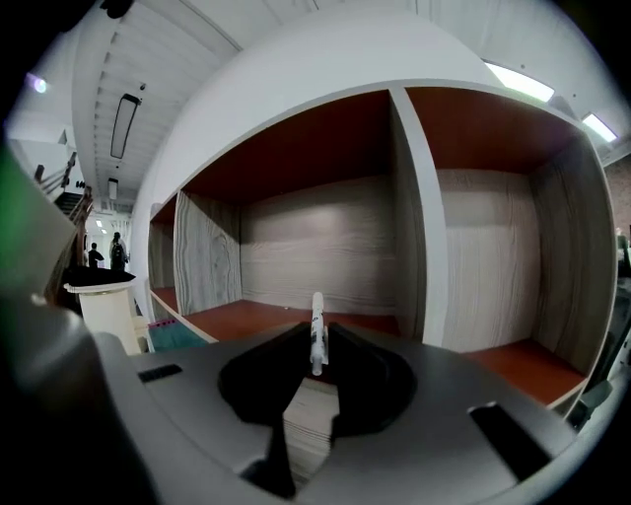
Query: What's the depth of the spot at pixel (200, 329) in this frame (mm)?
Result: around 148 millimetres
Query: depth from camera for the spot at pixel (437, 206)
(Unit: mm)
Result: around 60 millimetres
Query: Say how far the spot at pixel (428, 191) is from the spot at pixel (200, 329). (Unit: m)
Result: around 0.259 metres
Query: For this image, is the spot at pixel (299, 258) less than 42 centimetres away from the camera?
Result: yes
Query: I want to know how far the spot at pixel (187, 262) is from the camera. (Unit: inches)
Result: around 7.7 inches
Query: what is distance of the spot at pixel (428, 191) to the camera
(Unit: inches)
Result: around 2.4 inches
